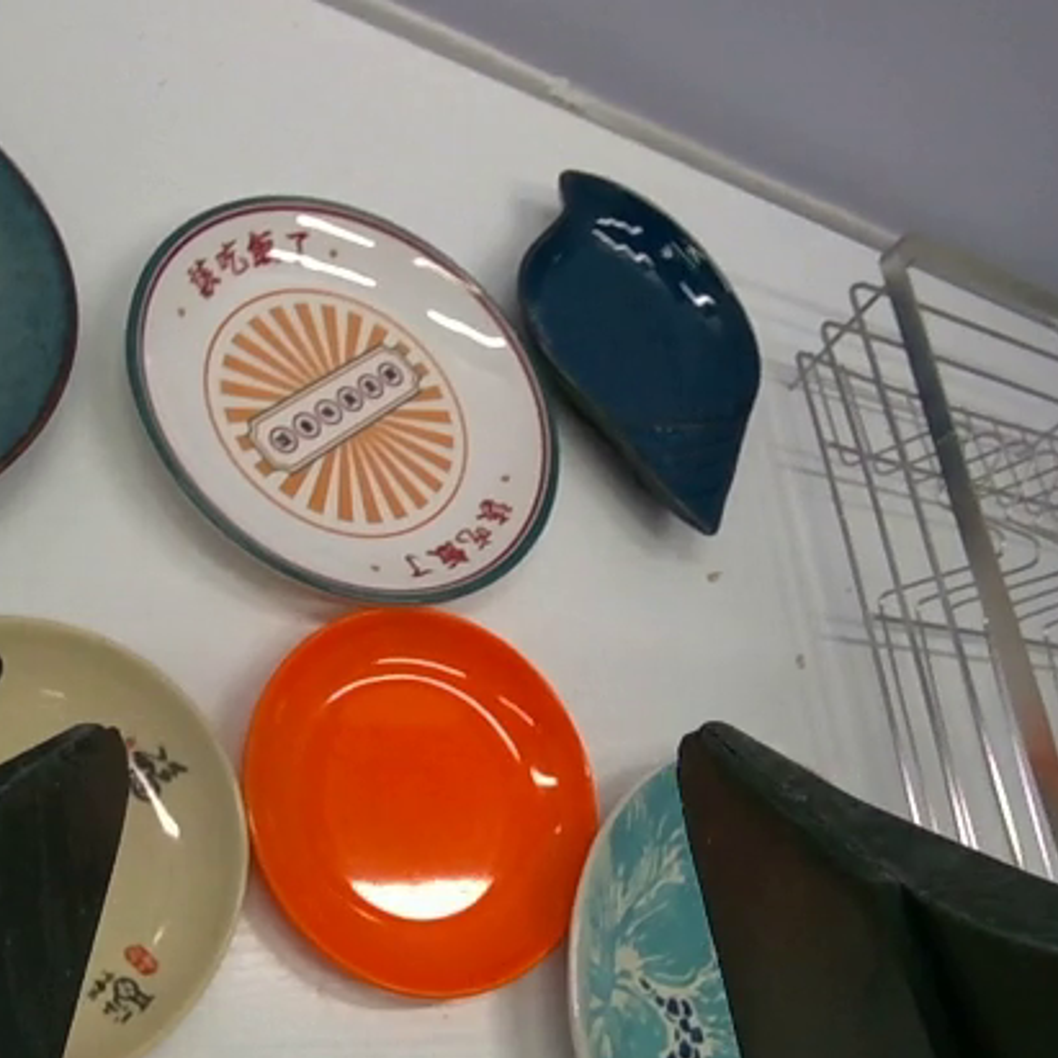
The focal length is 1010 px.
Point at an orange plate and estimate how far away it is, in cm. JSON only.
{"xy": [420, 791], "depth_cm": 39.0}
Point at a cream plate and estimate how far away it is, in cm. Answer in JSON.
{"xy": [341, 397], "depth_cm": 44.5}
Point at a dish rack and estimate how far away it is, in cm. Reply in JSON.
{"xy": [1028, 464], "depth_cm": 72.5}
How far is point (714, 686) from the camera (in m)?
0.49
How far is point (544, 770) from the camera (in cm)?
41.7
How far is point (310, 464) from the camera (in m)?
0.42
